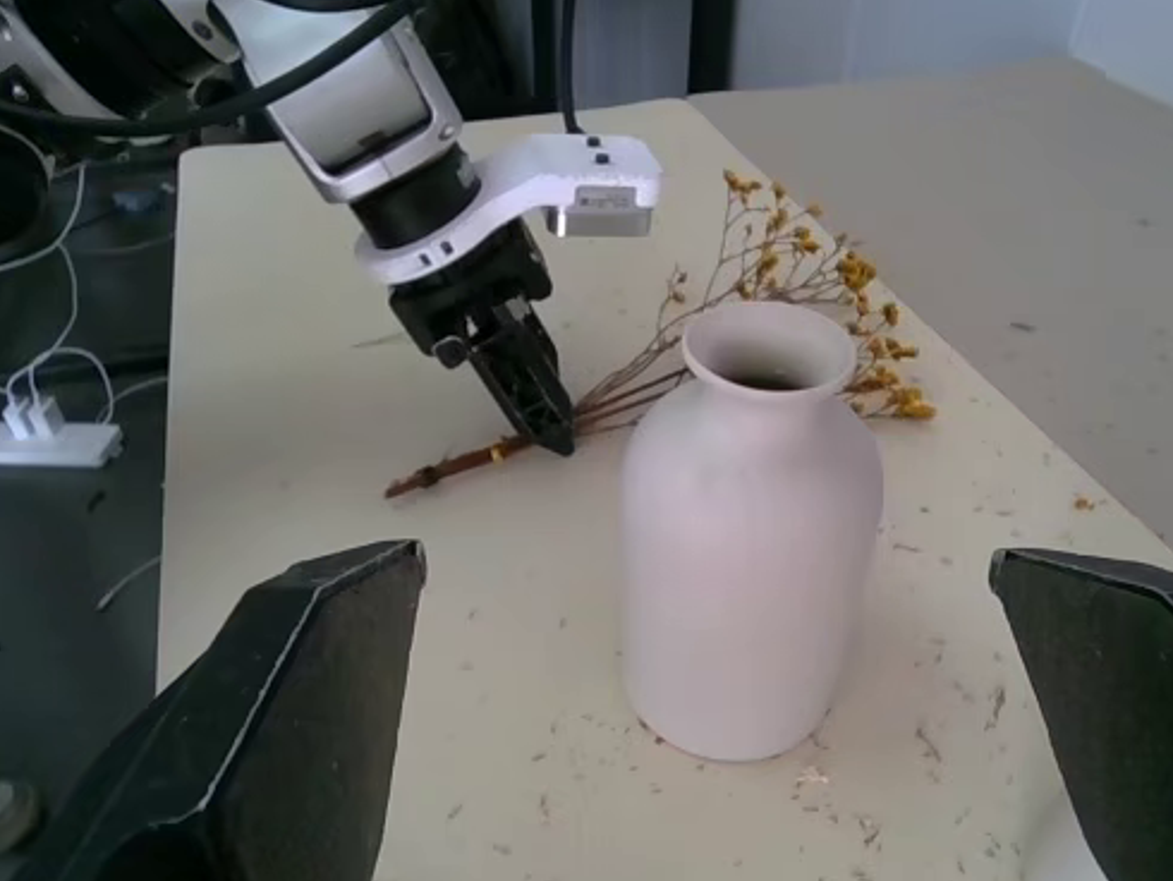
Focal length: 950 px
To fit around the taller vase at [750, 468], the fingers should spread 7.0cm.
From where the picture was taken, the taller vase at [750, 468] is about 24.1cm away.
